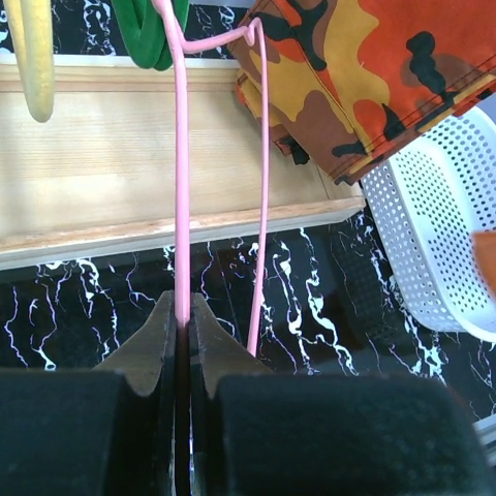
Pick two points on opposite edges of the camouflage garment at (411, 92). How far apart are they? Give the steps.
True size: about 22.3 cm
Edges: (270, 92), (494, 92)
Size in the image = 494 - 270 = 224 px
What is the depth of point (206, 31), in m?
0.626
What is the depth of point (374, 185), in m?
0.557
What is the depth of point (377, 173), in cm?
54.6
